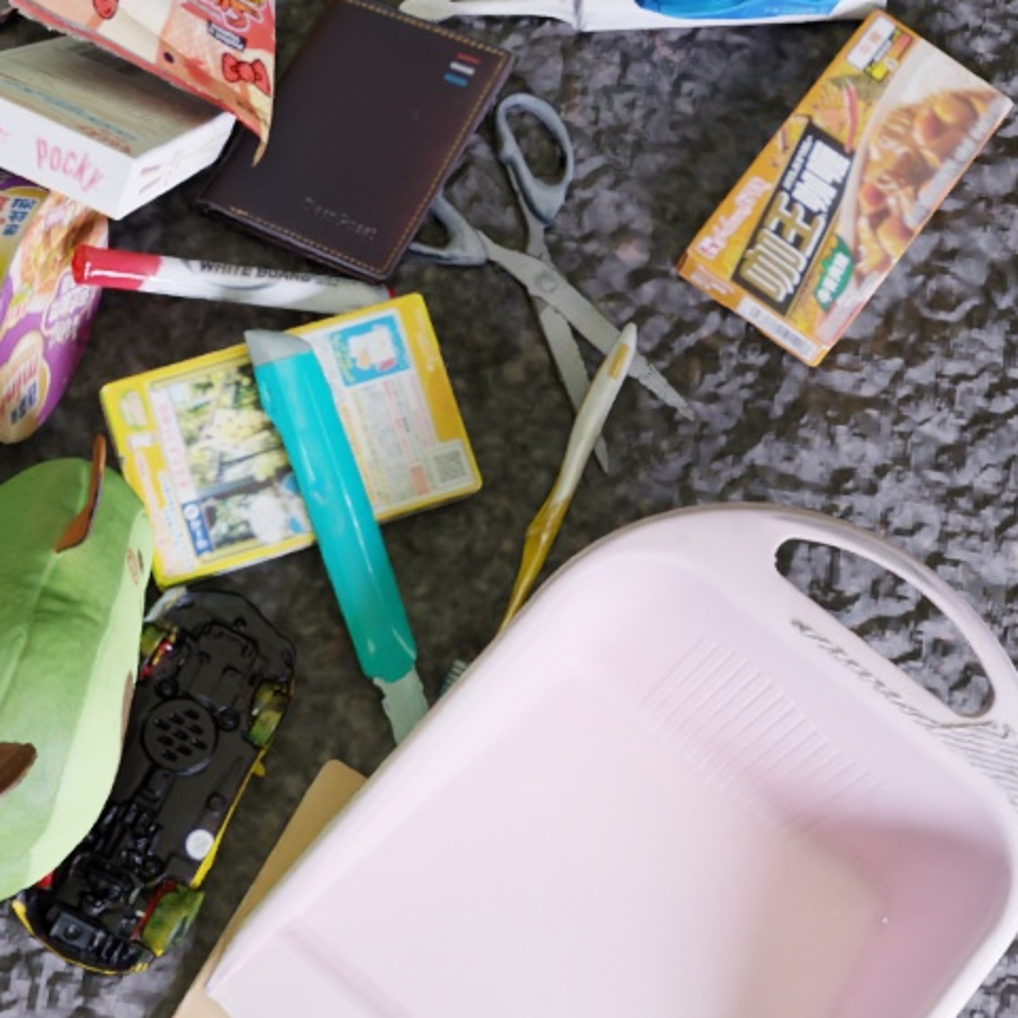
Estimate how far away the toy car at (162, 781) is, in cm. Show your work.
Edge pixels: (248, 600), (74, 965)
True span across the line of sight ≈ 15.8 cm
Span in pixels = sqrt((248 - 74)^2 + (965 - 600)^2) = 404 px
Focal length ≈ 1940 px
Depth = focal length * true span / span in pixels = 1940 * 15.8 / 404 = 75.9 cm
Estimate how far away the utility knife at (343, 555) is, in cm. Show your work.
Edge pixels: (272, 330), (419, 720)
True span across the line of sight ≈ 16.6 cm
Span in pixels = sqrt((419 - 272)^2 + (720 - 330)^2) = 417 px
Depth = focal length * true span / span in pixels = 1940 * 16.6 / 417 = 77.2 cm
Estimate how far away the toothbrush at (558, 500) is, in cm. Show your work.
Edge pixels: (630, 326), (496, 637)
True span across the line of sight ≈ 14.1 cm
Span in pixels = sqrt((630 - 496)^2 + (637 - 326)^2) = 339 px
Depth = focal length * true span / span in pixels = 1940 * 14.1 / 339 = 80.7 cm
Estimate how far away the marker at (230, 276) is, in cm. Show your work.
Edge pixels: (71, 264), (381, 302)
True span across the line of sight ≈ 12.9 cm
Span in pixels = sqrt((381 - 71)^2 + (302 - 264)^2) = 312 px
Depth = focal length * true span / span in pixels = 1940 * 12.9 / 312 = 80.2 cm
